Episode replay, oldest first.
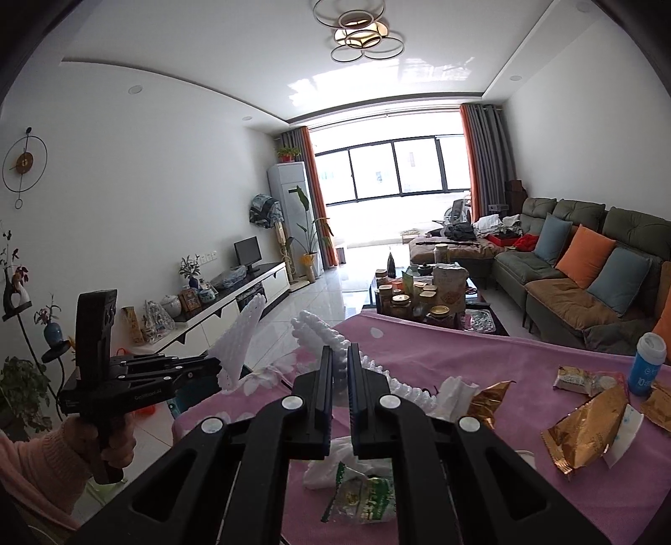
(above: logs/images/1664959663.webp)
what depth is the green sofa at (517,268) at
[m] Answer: 1.54m
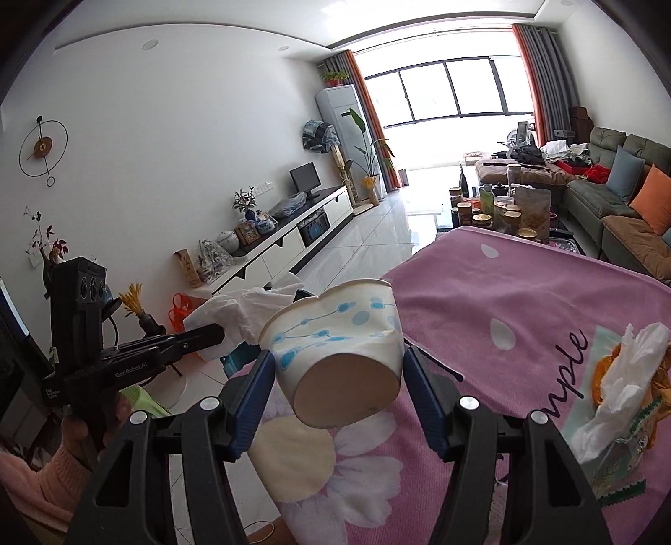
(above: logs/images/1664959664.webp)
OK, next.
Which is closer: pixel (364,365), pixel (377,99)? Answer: pixel (364,365)
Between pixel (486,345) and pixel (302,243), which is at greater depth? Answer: pixel (302,243)
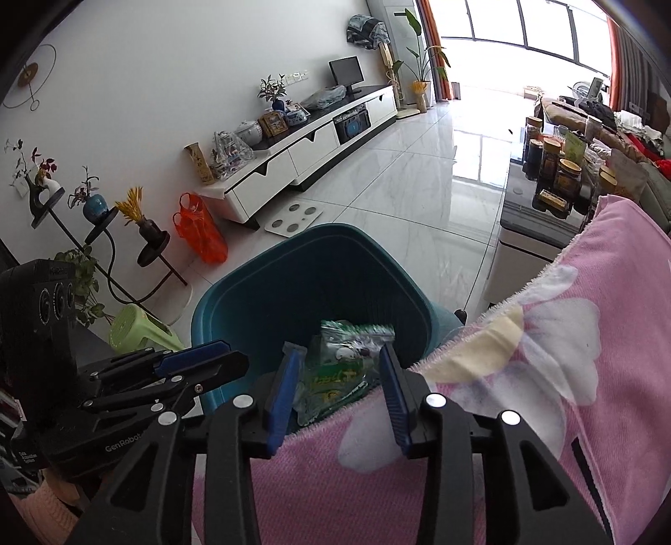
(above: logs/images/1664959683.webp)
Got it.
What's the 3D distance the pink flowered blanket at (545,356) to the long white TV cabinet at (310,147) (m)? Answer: 1.78m
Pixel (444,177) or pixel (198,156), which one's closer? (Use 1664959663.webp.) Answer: pixel (198,156)
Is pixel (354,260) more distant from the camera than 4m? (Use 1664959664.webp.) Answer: no
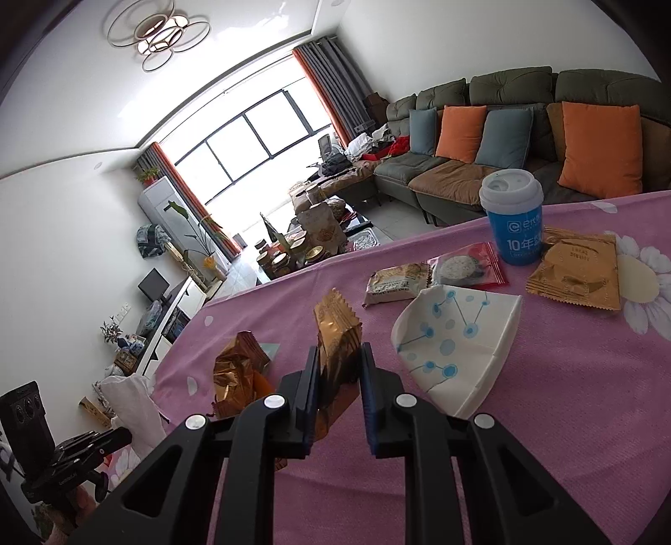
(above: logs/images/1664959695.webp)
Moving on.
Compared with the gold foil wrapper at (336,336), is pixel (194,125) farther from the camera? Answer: yes
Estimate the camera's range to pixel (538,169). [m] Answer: 0.81m
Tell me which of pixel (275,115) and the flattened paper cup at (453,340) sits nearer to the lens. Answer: the flattened paper cup at (453,340)
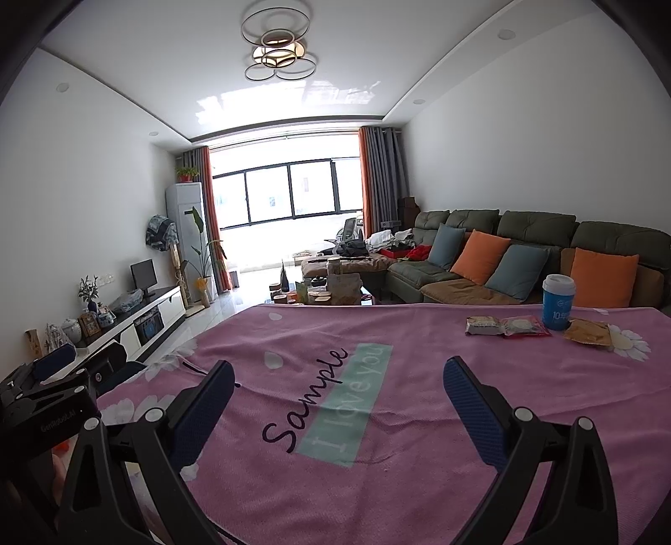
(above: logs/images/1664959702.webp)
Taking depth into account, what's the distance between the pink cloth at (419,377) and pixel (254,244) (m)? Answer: 4.97m
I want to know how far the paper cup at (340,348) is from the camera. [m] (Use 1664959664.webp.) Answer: 0.10m
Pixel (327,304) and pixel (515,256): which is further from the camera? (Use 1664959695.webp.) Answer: pixel (515,256)
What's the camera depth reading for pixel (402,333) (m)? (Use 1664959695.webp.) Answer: 0.15m
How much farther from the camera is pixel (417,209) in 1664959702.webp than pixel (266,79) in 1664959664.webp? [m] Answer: 1.39m
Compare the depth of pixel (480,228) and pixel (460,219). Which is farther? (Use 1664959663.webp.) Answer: pixel (460,219)
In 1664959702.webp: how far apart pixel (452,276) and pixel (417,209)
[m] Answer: 1.96m
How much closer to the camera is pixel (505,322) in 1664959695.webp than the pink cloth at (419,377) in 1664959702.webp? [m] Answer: 0.13m
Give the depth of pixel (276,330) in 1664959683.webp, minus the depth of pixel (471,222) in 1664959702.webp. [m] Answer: -1.67m
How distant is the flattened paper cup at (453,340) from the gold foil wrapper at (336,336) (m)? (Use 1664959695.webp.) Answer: 0.07m
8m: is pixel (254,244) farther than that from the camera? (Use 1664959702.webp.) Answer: no
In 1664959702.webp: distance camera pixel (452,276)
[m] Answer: 1.82m
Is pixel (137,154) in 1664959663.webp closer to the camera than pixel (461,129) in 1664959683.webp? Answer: yes
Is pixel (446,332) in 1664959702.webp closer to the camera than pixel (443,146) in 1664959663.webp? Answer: yes
